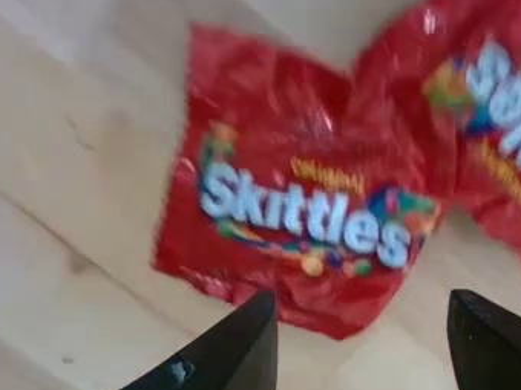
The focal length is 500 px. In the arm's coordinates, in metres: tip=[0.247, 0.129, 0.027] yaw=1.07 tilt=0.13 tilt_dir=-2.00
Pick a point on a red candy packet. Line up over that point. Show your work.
Red candy packet: pixel (299, 228)
Spot straight below the gripper: (380, 277)
Offset right in the image ≈ -0.021 m
Offset up in the image ≈ 0.011 m
Image right, in the arm's axes = (cos(yaw), sin(yaw)) = (cos(1.07), sin(1.07)) = (0.480, 0.877)
Image up, in the arm's axes = (-sin(yaw), cos(yaw)) = (-0.877, 0.480)
Move = offset right × image right + offset up × image up = -0.021 × (0.480, 0.877) + 0.011 × (-0.877, 0.480) = (-0.020, -0.013) m
Goal = tip + move = (0.247, 0.129) + (-0.020, -0.013) = (0.227, 0.116) m
Length of the move = √((-0.020)² + (-0.013)²) = 0.024 m
Already lined up (within 0.02 m)? 0.024 ≥ 0.02, so no
